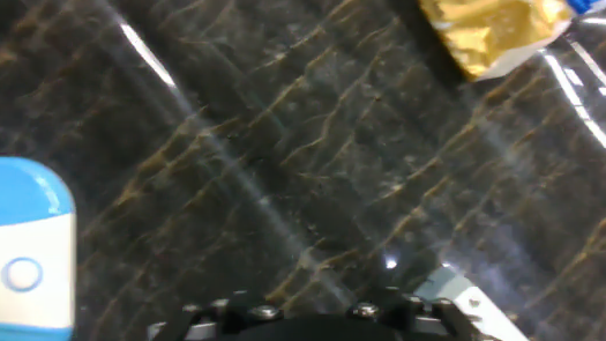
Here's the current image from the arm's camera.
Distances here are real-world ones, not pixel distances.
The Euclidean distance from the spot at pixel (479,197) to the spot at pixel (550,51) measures 140 mm.
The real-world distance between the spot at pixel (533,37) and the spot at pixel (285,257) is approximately 267 mm.
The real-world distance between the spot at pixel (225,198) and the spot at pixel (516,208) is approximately 249 mm.
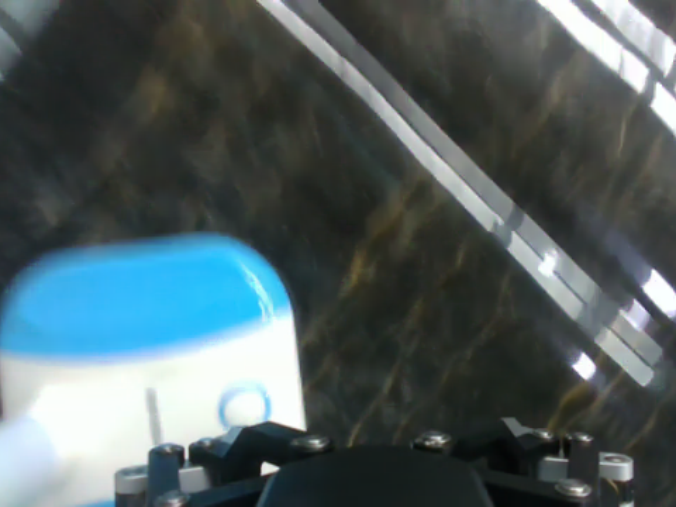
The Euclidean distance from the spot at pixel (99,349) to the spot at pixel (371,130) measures 185 mm.
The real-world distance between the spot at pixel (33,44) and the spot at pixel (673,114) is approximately 361 mm.
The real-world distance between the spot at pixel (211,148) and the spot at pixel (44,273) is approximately 109 mm.
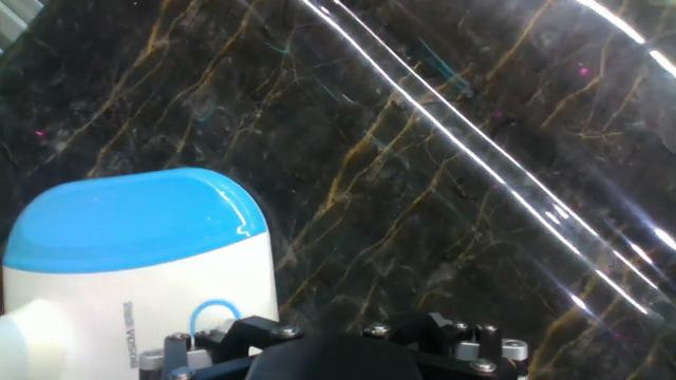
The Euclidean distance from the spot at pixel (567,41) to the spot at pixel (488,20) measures 46 mm.
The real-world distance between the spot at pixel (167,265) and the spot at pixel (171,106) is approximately 99 mm.
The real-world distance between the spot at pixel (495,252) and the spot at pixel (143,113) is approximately 226 mm.
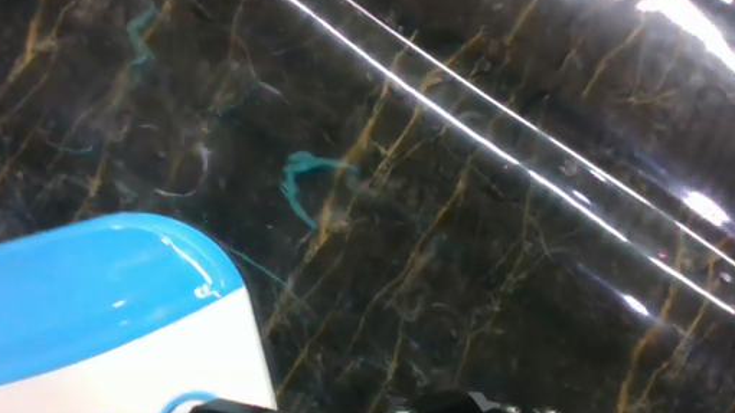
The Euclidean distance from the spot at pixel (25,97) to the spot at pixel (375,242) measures 159 mm.
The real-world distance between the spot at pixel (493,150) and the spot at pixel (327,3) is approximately 96 mm.
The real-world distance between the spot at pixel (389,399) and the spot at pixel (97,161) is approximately 158 mm.
